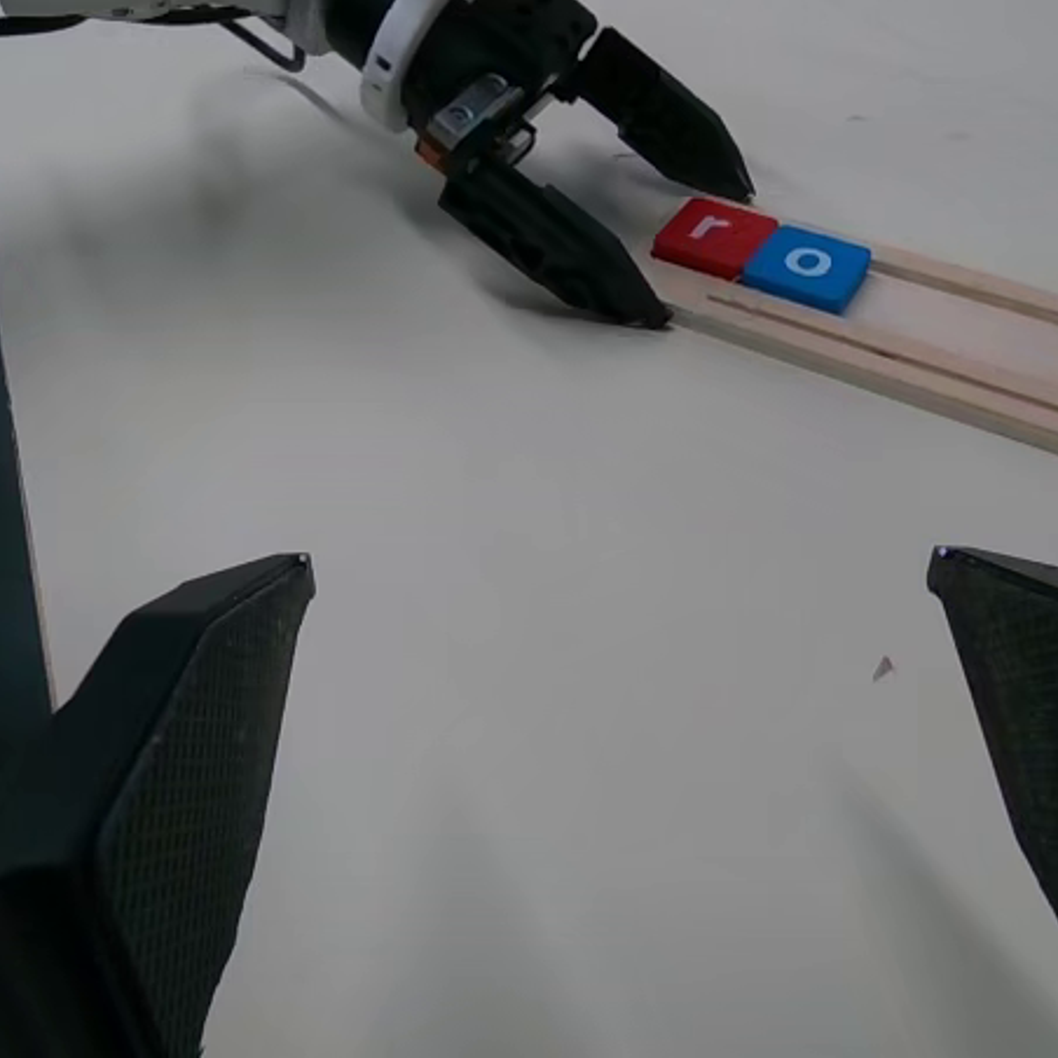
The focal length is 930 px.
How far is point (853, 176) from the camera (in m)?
0.316
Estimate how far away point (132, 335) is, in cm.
28.1
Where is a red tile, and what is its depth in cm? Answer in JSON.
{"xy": [712, 237], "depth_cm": 28.1}
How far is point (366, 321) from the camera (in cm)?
27.9
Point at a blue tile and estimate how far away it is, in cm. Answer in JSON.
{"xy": [806, 268], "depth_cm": 27.0}
